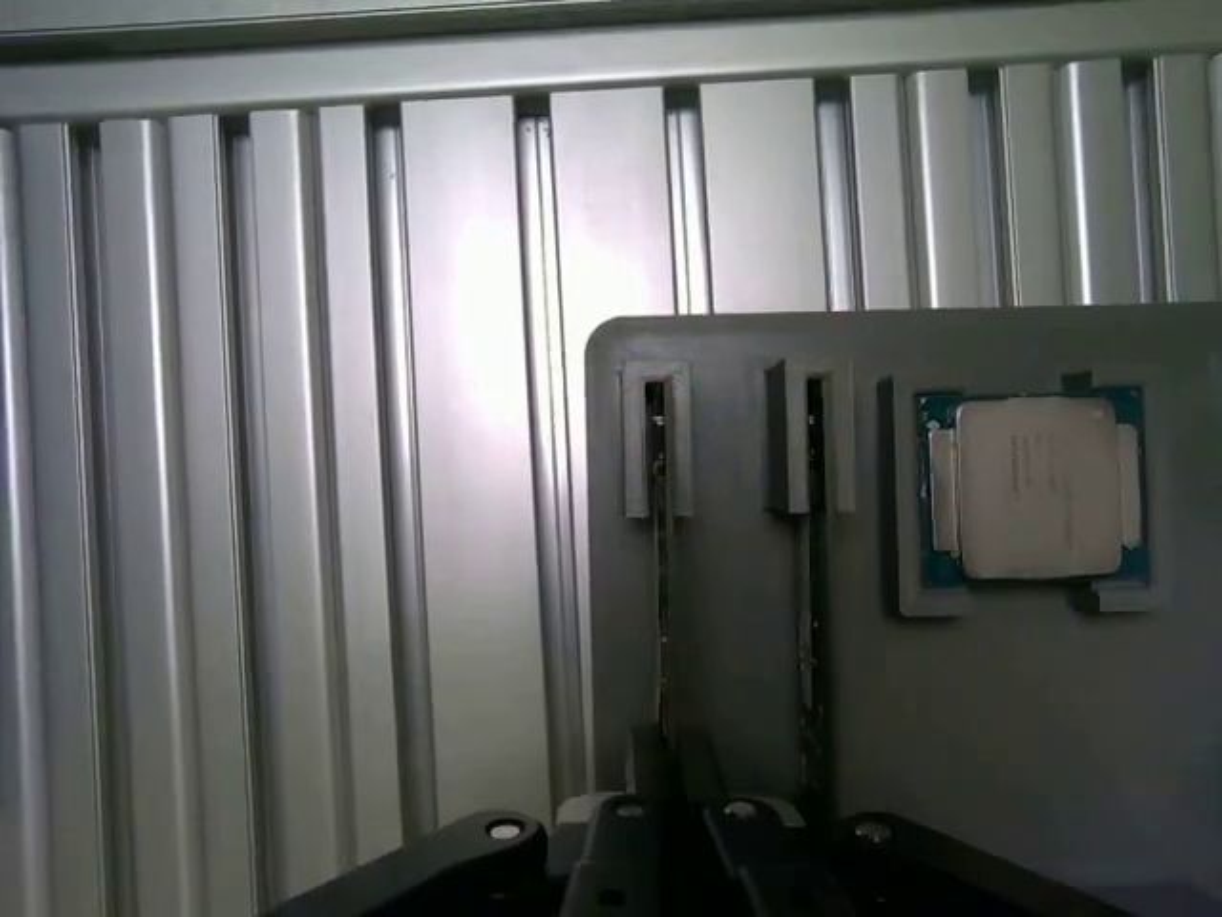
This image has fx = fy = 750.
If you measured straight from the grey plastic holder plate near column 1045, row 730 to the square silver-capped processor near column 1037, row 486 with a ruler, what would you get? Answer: about 6.4cm
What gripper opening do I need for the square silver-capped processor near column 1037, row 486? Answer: about 3.8cm
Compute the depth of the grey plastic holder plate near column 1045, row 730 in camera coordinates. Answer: about 18.6cm
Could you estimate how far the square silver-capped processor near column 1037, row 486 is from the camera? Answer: about 17.4cm
